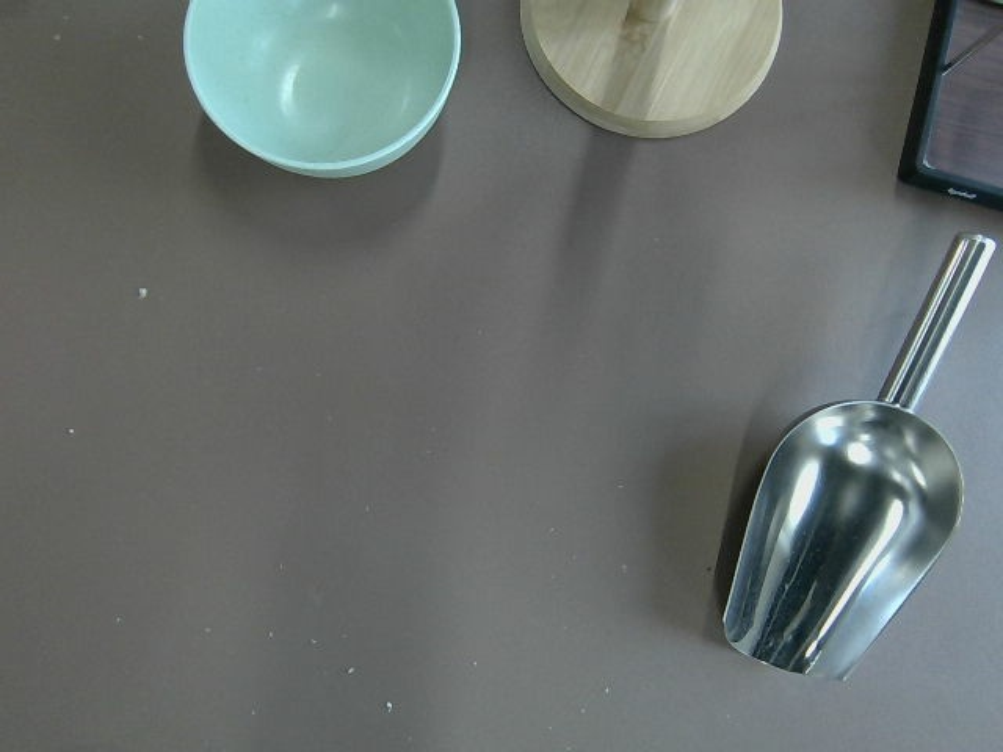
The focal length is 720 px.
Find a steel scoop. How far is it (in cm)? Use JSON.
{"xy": [839, 533], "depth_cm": 37.0}
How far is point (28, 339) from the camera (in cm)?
38.9
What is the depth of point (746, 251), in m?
0.40
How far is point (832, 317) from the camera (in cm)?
40.1
